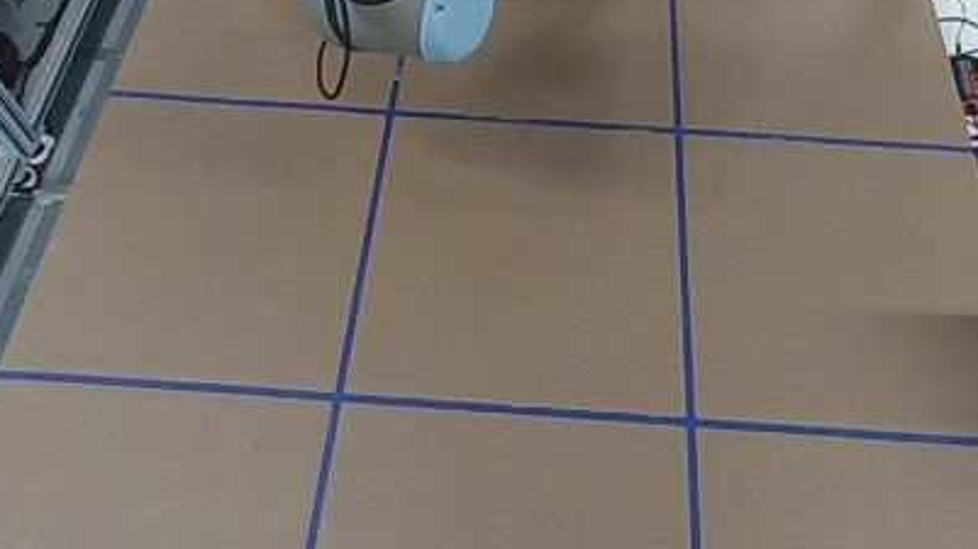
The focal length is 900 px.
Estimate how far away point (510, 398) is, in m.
1.02
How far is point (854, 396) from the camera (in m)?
1.03
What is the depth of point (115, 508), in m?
0.95
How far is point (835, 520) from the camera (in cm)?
95.1
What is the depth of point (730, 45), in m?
1.34
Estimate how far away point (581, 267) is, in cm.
112.0
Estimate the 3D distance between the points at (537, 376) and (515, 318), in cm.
7.7
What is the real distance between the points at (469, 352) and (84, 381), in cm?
44.3
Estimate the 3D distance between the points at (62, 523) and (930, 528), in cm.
91.4
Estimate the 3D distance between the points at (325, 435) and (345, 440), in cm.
2.3
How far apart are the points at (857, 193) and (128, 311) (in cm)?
93.2
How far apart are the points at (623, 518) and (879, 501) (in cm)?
27.5
